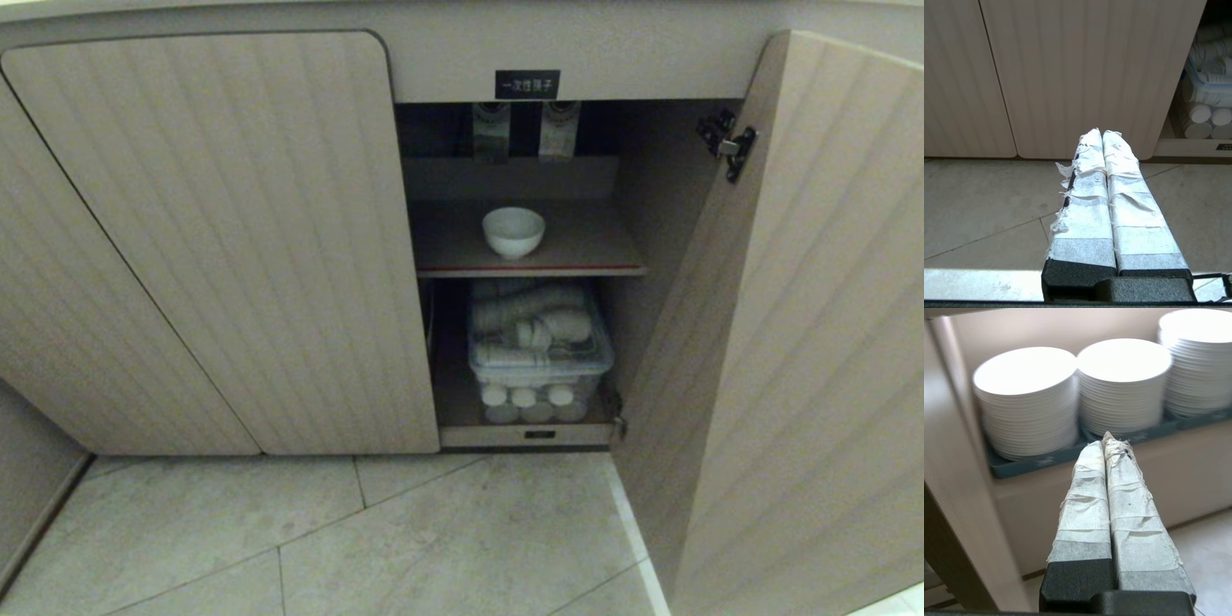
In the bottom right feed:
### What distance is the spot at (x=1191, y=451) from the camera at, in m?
About 0.805 m.

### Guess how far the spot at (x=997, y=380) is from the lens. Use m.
About 0.661 m.

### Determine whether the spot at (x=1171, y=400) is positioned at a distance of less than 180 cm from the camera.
Yes.

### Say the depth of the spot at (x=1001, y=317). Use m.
About 0.736 m.

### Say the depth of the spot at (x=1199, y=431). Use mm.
About 826 mm.

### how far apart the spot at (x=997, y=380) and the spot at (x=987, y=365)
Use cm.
About 8.5 cm.

